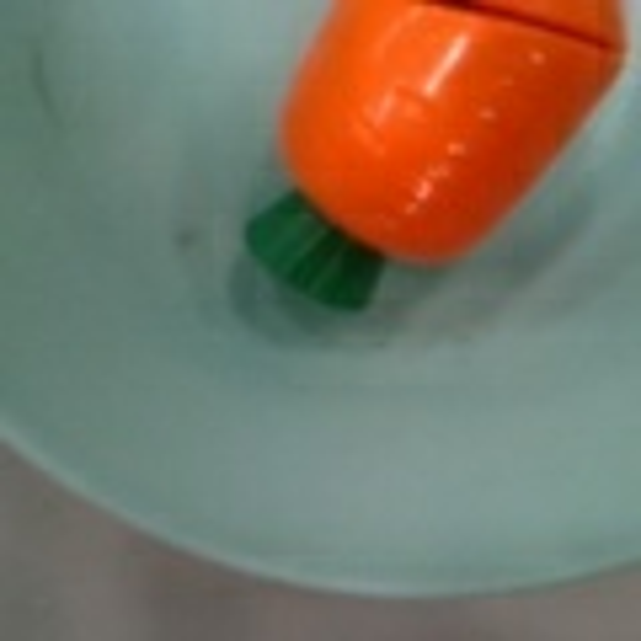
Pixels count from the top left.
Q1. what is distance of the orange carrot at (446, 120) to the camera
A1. Looks like 0.093 meters.

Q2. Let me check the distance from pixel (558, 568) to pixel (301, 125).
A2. I get 0.064 meters.

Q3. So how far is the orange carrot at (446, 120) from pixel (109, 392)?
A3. Approximately 0.054 meters.

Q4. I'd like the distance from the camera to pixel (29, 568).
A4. I'd say 0.159 meters.

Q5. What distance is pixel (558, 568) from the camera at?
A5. 0.102 meters from the camera.

